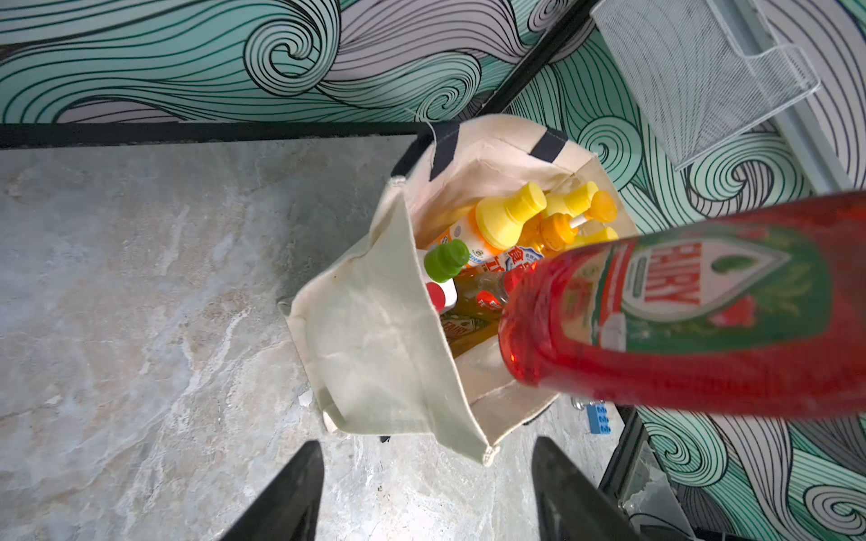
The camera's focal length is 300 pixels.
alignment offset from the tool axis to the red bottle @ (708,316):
Right 10.5 cm, then up 2.5 cm
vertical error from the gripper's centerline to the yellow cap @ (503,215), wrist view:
Up 0.3 cm
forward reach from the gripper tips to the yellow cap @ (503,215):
23.0 cm
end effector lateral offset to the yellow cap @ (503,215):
Right 7.5 cm
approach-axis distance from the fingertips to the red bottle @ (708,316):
3.2 cm
